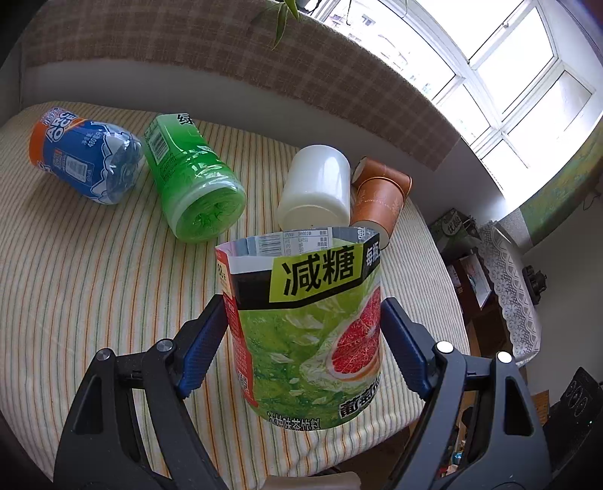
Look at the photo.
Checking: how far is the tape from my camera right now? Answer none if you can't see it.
none
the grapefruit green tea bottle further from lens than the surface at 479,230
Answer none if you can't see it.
no
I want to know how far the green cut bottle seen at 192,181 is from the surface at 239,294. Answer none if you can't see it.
The actual distance between the green cut bottle seen at 192,181 and the surface at 239,294 is close to 10.3 cm.
